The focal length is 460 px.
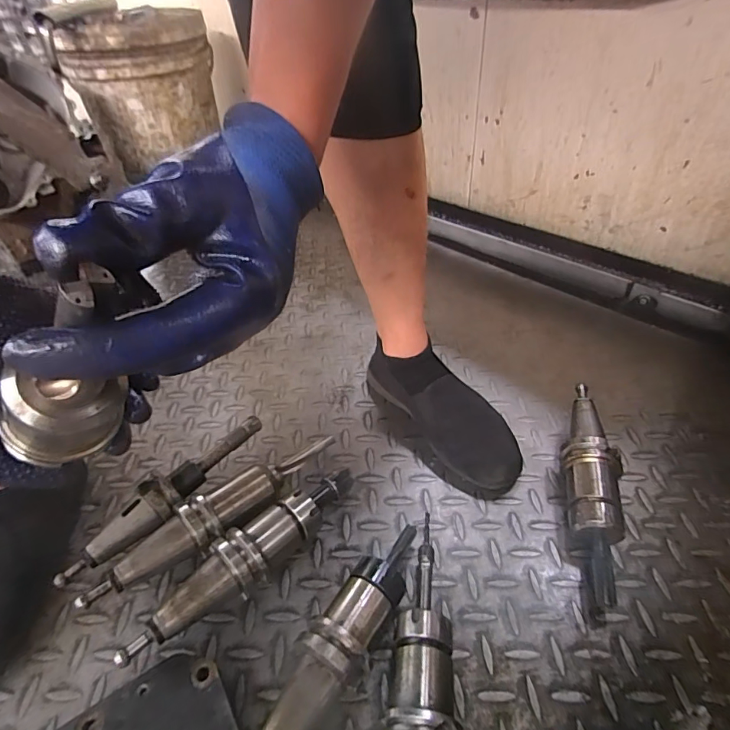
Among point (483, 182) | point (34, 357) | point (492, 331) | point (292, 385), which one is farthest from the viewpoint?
point (483, 182)

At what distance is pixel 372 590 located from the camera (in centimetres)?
39.1

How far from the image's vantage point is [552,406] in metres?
0.607

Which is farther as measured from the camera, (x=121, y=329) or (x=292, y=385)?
(x=292, y=385)

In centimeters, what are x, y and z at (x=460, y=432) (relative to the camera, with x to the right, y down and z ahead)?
(10.7, 7.6, 51.3)

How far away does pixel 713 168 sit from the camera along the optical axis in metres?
0.587

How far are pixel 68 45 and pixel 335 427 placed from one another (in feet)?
2.849

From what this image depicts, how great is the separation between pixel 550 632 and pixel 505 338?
42.0 cm

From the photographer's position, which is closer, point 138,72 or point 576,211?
point 576,211

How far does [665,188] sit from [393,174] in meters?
0.445

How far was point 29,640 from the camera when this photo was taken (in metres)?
0.408

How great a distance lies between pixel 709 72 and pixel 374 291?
0.480 meters

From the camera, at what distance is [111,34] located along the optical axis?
82.0 centimetres

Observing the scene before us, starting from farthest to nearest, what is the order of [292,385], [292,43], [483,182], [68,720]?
[483,182] > [292,385] > [68,720] > [292,43]

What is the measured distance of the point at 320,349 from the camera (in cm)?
71.4

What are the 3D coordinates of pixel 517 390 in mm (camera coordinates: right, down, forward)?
(210, 35, 631)

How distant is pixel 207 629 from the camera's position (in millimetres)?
413

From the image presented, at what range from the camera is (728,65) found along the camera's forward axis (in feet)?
1.736

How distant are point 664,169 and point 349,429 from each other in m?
0.555

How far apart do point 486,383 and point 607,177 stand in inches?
14.17

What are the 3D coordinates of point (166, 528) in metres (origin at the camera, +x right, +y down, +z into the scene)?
(-0.189, 0.156, 0.435)

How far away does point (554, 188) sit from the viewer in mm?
743

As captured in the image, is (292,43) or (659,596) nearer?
(292,43)
